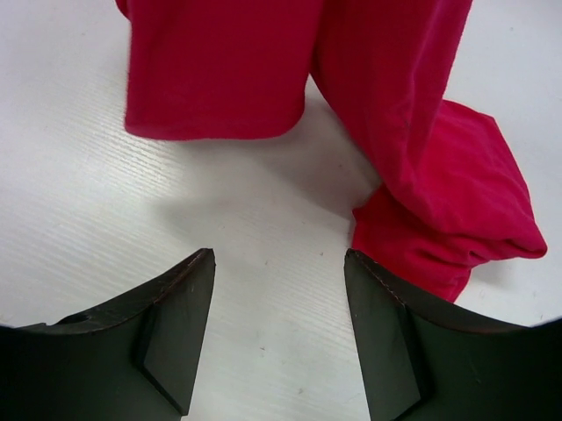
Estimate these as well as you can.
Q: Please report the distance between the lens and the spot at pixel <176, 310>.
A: about 98 mm
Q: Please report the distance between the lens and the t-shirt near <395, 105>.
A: about 171 mm
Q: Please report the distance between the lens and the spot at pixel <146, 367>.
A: about 77 mm
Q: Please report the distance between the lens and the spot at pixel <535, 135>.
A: about 309 mm
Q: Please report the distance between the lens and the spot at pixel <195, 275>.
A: about 117 mm
